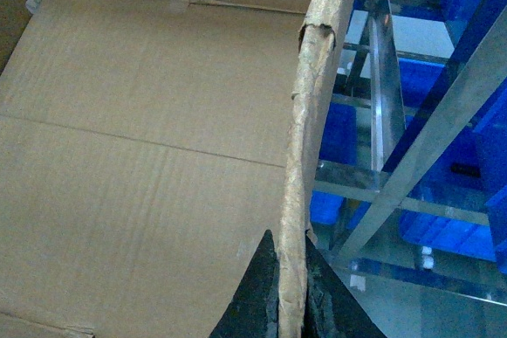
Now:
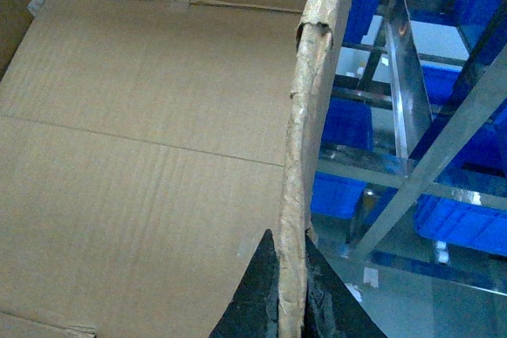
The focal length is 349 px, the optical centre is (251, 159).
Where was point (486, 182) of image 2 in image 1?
[463, 196]
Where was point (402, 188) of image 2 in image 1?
[375, 201]
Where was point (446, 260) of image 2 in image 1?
[431, 266]
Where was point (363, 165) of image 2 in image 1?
[333, 177]
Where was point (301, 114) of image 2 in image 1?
moved
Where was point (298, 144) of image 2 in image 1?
moved
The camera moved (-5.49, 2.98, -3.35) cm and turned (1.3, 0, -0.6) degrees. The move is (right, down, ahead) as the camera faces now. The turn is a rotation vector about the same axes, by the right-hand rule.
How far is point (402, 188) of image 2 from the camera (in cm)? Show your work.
Same point in image 1: (375, 201)
Lens distortion: small
With the camera's turn undone = (375, 201) rotated by (-1.3, 0, 0.6) degrees = (375, 210)
Parallax in x = 375 - 402 = -27 px
Pixels from centre = 375 - 251 = 124 px
Depth = (focal length * move right - pixels from centre * move ahead) / parallax = (349 * (-5.49) - 124 * (-3.35)) / (-27) = (-1916.01 - (-415.4)) / (-27) = -1500.61 / (-27) = 55.6 cm
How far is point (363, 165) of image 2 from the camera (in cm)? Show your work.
Same point in image 1: (333, 177)
Lens distortion: small
With the camera's turn undone = (333, 177) rotated by (-1.3, 0, 0.6) degrees = (333, 186)
Parallax in x = 333 - 363 = -30 px
Pixels from centre = 333 - 251 = 82 px
Depth = (focal length * move right - pixels from centre * move ahead) / parallax = (349 * (-5.49) - 82 * (-3.35)) / (-30) = (-1916.01 - (-274.7)) / (-30) = -1641.31 / (-30) = 54.7 cm
